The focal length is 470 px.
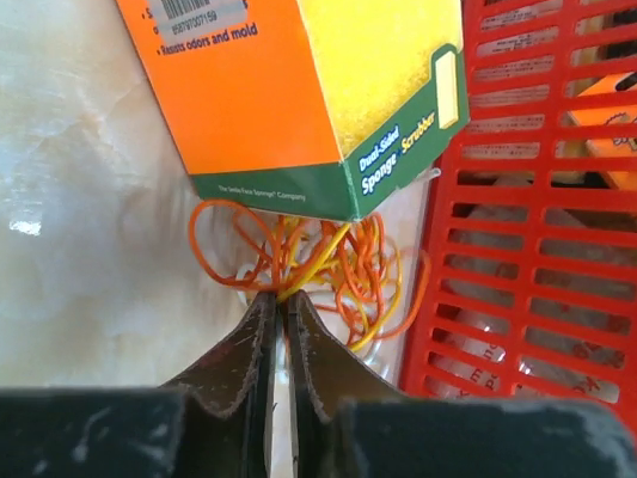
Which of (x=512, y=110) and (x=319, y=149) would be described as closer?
(x=319, y=149)

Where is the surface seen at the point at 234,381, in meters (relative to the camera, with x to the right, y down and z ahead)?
(-0.014, 0.024, 0.078)

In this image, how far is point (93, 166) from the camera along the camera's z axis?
13.0 centimetres

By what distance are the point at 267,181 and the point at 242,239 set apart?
0.161 feet

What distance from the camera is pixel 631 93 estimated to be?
8.45 inches

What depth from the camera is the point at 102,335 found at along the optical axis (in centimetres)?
13.9

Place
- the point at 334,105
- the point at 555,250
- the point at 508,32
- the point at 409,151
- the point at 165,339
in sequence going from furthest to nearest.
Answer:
the point at 508,32 → the point at 555,250 → the point at 165,339 → the point at 409,151 → the point at 334,105

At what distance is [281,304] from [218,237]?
5.0 centimetres

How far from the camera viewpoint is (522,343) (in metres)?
0.24

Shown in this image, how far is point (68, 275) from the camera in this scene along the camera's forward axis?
12.9cm

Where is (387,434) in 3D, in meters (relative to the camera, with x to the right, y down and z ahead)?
(0.005, 0.013, 0.032)

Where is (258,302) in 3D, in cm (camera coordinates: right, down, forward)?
(-1.6, 1.7, 12.6)

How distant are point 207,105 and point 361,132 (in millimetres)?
45

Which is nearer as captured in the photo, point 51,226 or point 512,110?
point 51,226

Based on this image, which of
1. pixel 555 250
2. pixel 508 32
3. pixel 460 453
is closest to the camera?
pixel 460 453

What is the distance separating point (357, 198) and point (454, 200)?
168 millimetres

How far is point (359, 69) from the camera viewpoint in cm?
11.0

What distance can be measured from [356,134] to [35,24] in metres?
0.09

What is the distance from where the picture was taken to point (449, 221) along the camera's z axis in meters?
0.27

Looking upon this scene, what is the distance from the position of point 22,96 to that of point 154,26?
0.04m

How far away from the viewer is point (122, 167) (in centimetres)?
13.6

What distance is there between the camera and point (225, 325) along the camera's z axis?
178 mm

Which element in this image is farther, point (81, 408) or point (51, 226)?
point (51, 226)
